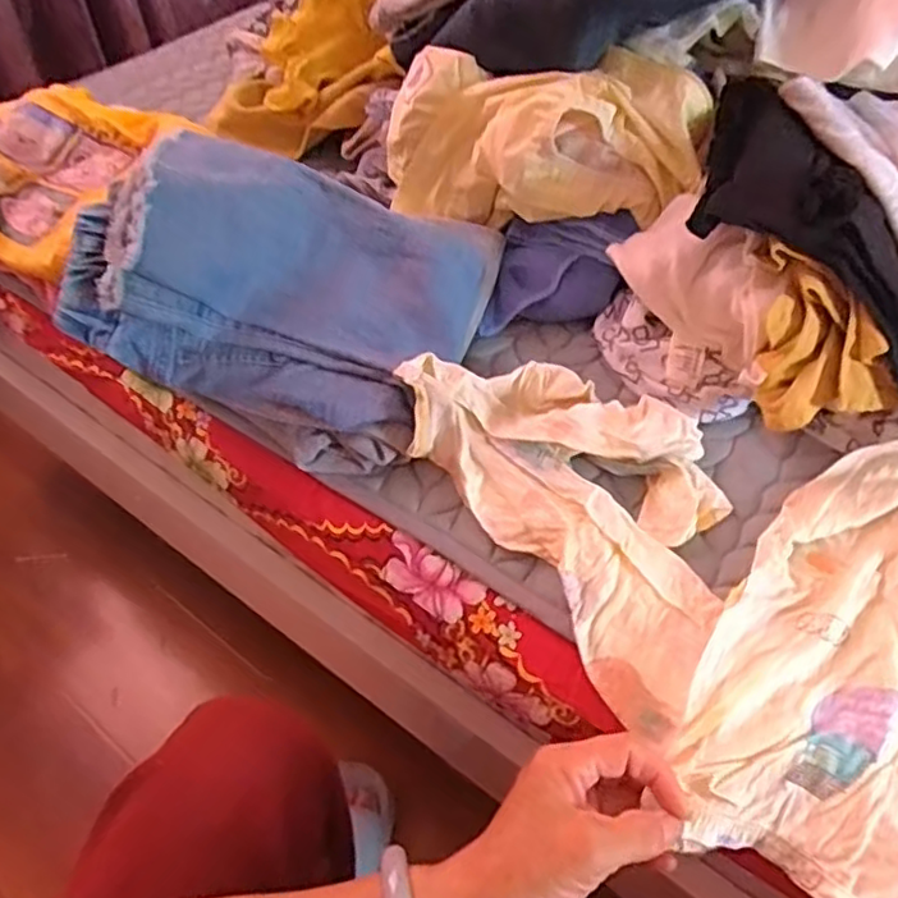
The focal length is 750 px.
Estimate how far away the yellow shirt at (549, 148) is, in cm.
59.9
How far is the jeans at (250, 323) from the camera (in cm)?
55.4
